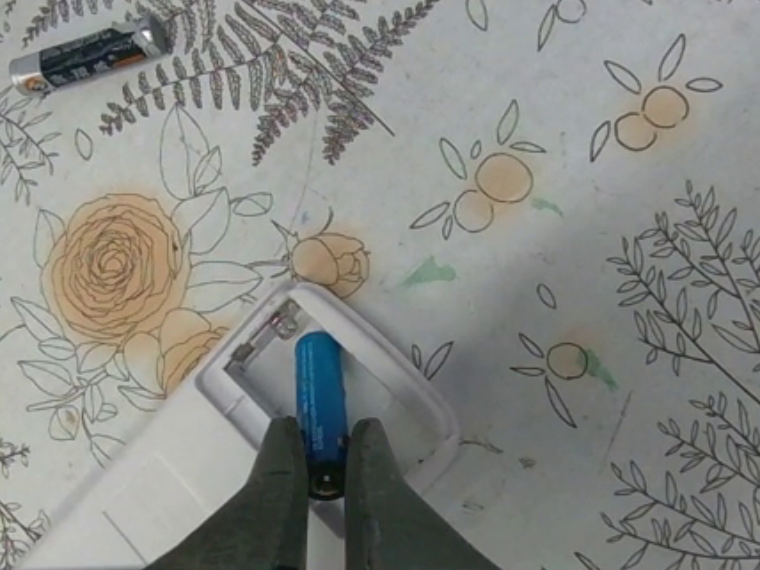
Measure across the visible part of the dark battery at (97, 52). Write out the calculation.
True span ~ 4.3 cm
Edge pixels: (13, 80), (165, 31)
Span in the image = sqrt((165 - 13)**2 + (80 - 31)**2) = 160 px
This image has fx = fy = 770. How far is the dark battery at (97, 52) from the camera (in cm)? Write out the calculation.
Depth = focal length * true span / span in the image = 770 * 4.3 / 160 = 20.7 cm
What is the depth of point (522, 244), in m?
0.17
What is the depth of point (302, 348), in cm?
16.2
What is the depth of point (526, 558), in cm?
16.1
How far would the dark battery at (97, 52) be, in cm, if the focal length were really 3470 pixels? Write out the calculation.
Depth = focal length * true span / span in the image = 3470 * 4.3 / 160 = 93.3 cm
